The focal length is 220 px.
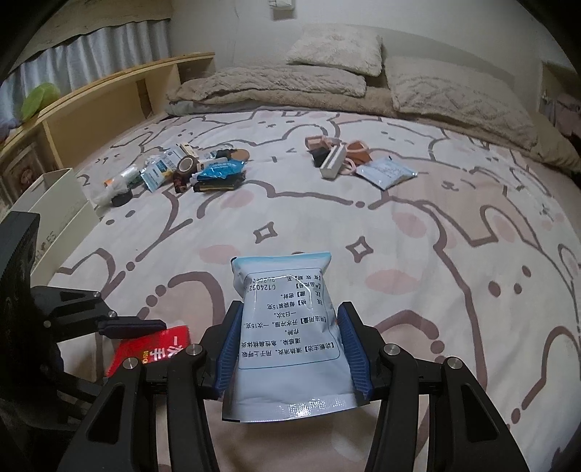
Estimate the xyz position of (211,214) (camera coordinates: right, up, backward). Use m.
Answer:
(-0.105, 0.046, -0.277)

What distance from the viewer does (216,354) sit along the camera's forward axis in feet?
0.244

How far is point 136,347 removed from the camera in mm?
128

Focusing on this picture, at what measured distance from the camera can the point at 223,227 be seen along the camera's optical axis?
0.255 m

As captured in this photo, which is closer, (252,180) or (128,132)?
(252,180)

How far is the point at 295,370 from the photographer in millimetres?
89

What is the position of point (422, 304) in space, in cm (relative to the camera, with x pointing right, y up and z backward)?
(11.0, -4.6, -16.3)

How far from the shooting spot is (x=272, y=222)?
253 millimetres

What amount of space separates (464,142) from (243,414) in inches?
29.51

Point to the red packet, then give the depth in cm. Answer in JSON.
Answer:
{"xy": [153, 347], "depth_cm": 12.9}

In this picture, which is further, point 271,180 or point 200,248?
point 271,180

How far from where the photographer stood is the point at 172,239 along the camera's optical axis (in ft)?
0.817

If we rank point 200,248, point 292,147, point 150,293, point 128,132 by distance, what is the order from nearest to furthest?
point 150,293 → point 200,248 → point 292,147 → point 128,132

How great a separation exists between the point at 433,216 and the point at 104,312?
0.363 metres

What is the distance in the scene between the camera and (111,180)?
0.331 m

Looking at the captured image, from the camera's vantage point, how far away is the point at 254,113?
2.122 ft

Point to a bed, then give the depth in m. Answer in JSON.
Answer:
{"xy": [362, 218], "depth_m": 0.250}

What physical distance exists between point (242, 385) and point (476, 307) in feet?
0.671

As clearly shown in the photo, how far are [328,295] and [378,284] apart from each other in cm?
8.8
